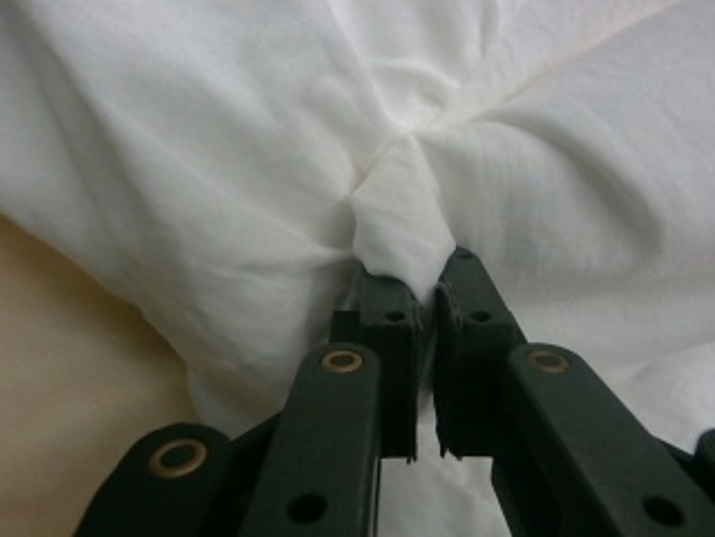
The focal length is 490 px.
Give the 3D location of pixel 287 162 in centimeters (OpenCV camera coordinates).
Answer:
(-1.5, -2.2, 10.1)

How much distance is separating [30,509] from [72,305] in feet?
0.122

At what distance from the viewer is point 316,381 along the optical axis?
0.221ft

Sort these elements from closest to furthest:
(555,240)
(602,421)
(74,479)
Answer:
(602,421)
(74,479)
(555,240)

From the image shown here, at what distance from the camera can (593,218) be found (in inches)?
4.72

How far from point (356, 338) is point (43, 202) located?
0.062 m

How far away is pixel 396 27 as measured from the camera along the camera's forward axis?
0.135 m

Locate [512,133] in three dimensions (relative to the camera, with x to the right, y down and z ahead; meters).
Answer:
(0.038, -0.033, 0.119)

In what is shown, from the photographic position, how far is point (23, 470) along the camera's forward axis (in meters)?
0.090

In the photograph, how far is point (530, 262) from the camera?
120mm

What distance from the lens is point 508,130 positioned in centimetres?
11.9

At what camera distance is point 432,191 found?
11.1 cm

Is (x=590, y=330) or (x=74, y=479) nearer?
(x=74, y=479)

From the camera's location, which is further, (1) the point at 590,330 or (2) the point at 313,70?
(1) the point at 590,330

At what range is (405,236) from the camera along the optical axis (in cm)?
9.6

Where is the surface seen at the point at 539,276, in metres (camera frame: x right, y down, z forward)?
(0.047, 0.002, 0.124)

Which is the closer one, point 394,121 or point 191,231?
point 191,231

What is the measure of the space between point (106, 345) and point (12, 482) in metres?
0.029

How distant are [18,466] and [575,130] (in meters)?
0.137

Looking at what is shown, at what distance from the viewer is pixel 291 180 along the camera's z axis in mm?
102

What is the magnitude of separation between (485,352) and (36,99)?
0.306 ft

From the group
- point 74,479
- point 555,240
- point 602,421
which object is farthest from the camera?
point 555,240

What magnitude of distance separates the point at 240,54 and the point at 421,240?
0.177 ft
